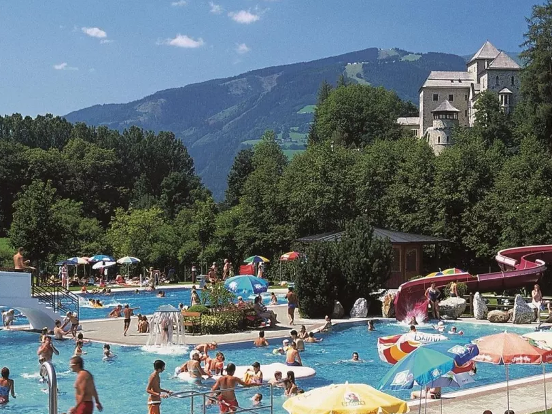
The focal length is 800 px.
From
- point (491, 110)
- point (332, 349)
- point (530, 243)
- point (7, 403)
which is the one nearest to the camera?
point (7, 403)

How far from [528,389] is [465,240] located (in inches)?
1178

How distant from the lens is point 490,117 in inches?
3000

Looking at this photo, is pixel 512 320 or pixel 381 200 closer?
pixel 512 320

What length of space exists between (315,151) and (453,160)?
13479mm

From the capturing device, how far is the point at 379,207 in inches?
2147

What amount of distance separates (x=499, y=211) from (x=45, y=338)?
33527 millimetres

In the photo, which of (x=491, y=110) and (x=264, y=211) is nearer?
(x=264, y=211)

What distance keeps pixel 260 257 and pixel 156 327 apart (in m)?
27.2

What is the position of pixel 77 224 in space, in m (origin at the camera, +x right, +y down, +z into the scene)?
(-16.44, 1.54, 69.21)

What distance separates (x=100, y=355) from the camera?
2767cm

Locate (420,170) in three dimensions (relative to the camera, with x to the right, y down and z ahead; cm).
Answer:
(972, -244, 5306)

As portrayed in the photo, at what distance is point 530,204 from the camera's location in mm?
46421

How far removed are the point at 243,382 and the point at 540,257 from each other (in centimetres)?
2514

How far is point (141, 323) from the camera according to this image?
100 feet

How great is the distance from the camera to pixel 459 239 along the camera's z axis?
5006 cm

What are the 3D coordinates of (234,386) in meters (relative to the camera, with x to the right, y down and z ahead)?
(-0.88, 3.88, 17.31)

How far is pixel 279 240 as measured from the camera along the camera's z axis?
6048 centimetres

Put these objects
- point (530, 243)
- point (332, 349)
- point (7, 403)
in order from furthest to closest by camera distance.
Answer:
point (530, 243), point (332, 349), point (7, 403)

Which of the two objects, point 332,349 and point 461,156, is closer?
point 332,349

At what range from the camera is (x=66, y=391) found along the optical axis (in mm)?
23964

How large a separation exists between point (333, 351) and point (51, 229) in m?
33.6

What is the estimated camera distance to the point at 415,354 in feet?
43.9
